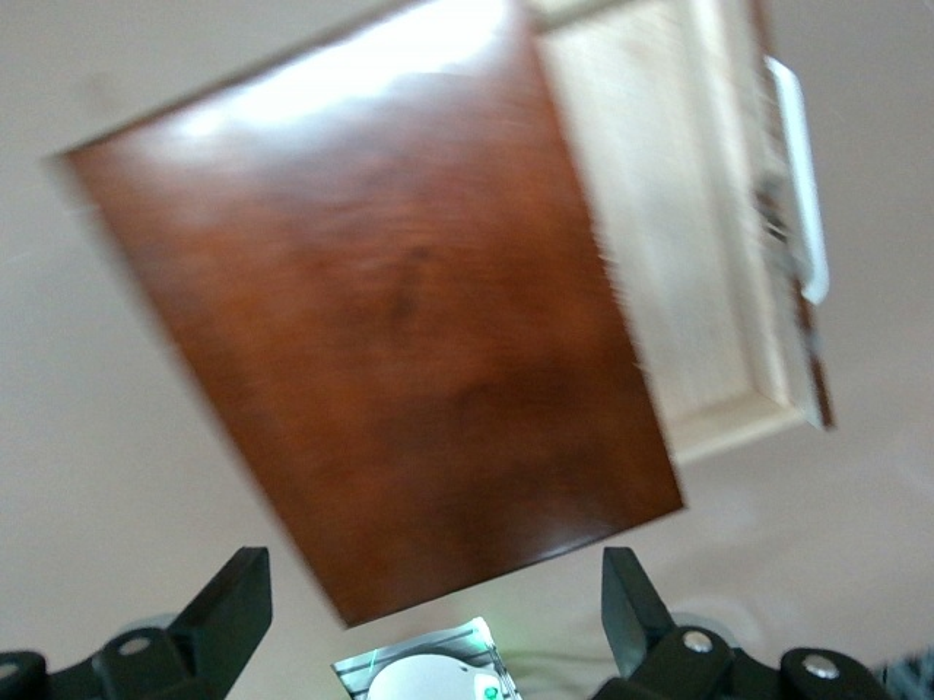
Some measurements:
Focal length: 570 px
1. In this picture, how far from the camera is the handle? (in cm)
roughly 32.9 cm
2. how to center the jaws on the handle? left or right, up or down, how much
(in cm)
20.1 cm right and 16.3 cm up
